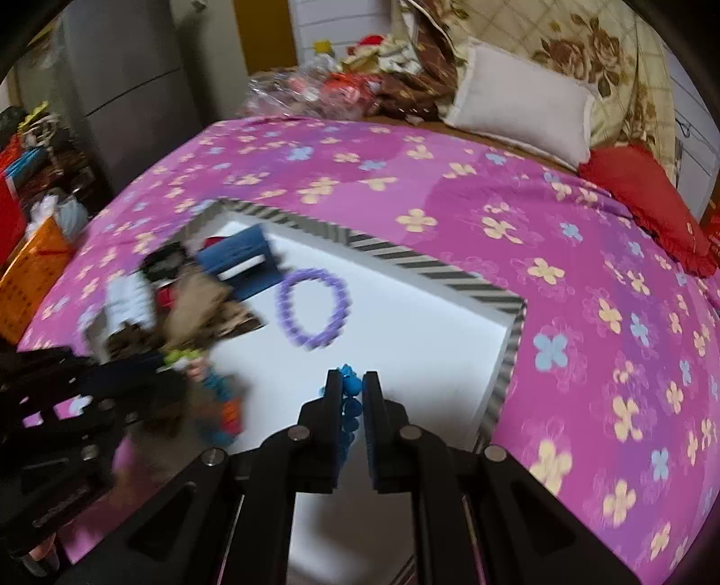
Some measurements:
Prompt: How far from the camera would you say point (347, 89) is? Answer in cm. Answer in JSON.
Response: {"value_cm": 61.2}

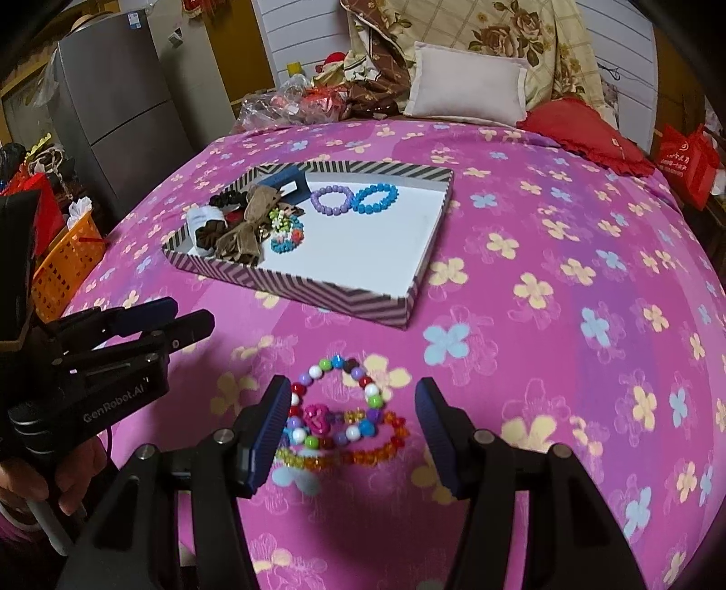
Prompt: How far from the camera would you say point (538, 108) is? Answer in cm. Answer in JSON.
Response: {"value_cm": 53.1}

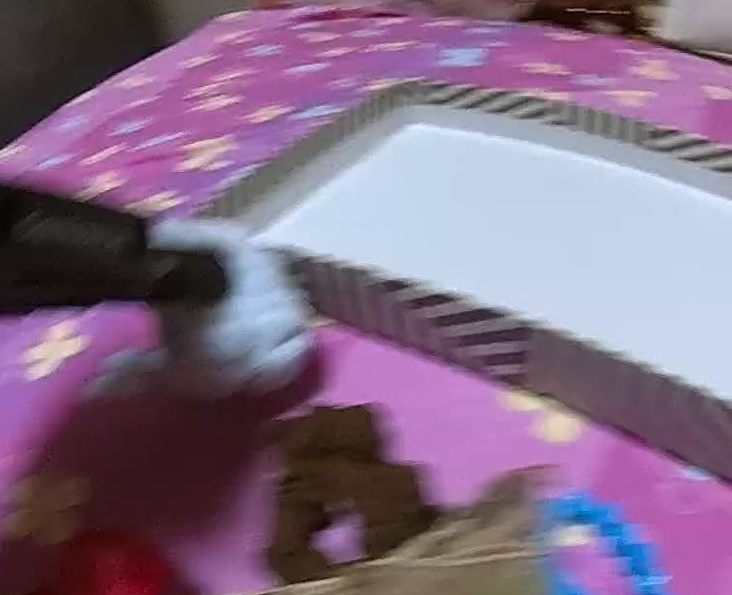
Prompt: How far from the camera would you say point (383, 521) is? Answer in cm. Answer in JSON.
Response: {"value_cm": 16.0}

